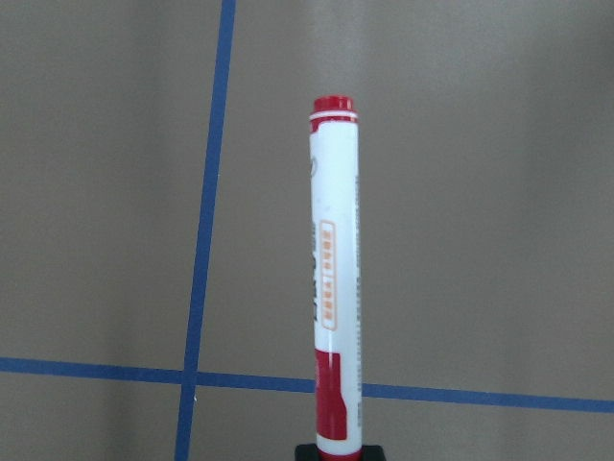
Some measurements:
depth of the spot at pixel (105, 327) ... 31.9 cm
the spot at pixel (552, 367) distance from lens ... 35.4 cm
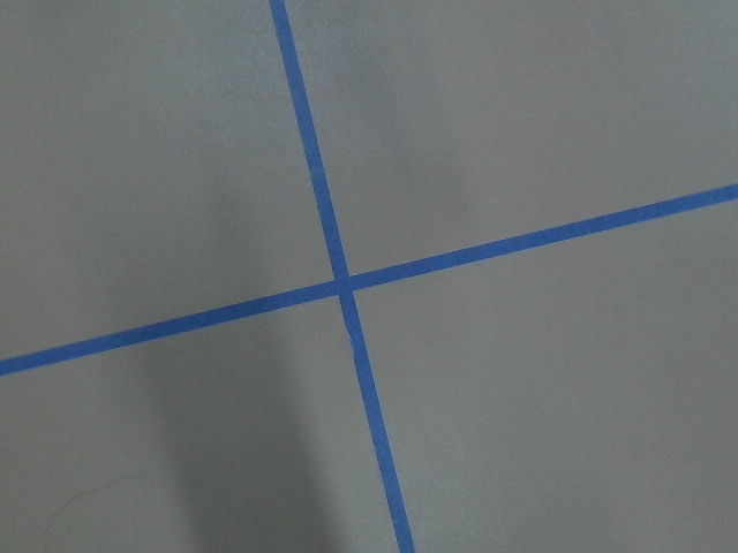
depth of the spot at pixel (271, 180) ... 35.7 cm
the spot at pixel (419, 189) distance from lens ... 35.6 cm
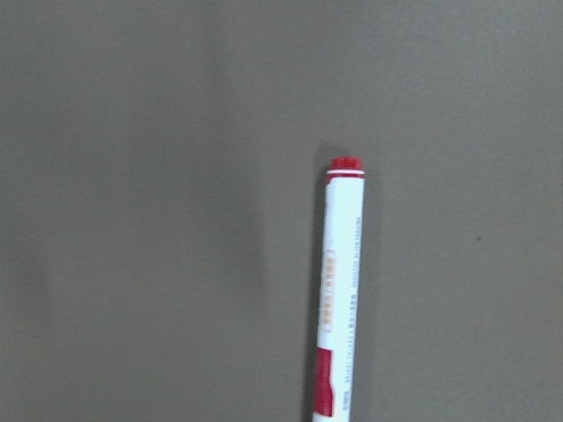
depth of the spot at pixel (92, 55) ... 22.2 cm
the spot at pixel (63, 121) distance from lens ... 22.0 cm
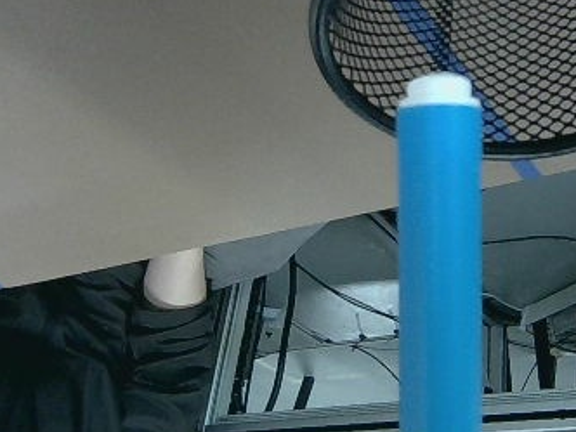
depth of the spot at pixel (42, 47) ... 37.4 cm
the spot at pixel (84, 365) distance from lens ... 109.4 cm
